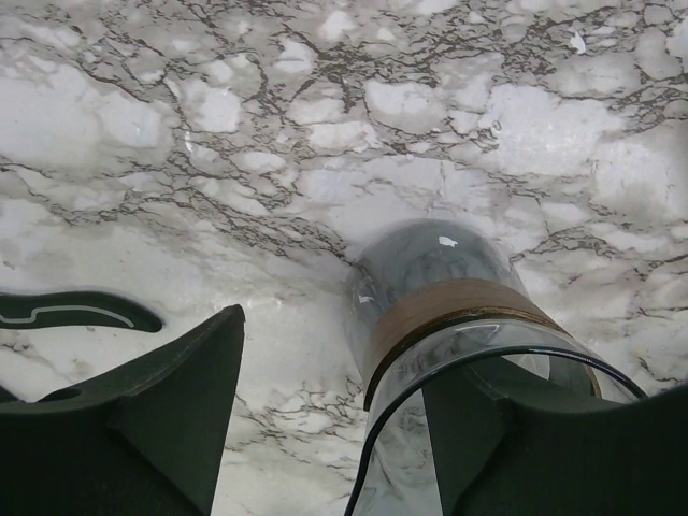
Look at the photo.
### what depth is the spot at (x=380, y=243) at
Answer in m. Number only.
0.217

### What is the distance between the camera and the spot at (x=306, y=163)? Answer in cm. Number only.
21.0

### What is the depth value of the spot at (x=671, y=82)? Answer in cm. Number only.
19.5

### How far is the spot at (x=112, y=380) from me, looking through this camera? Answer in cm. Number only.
8.4

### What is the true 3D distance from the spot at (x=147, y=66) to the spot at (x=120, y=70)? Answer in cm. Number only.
1.4

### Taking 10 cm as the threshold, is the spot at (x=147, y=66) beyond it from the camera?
Yes.

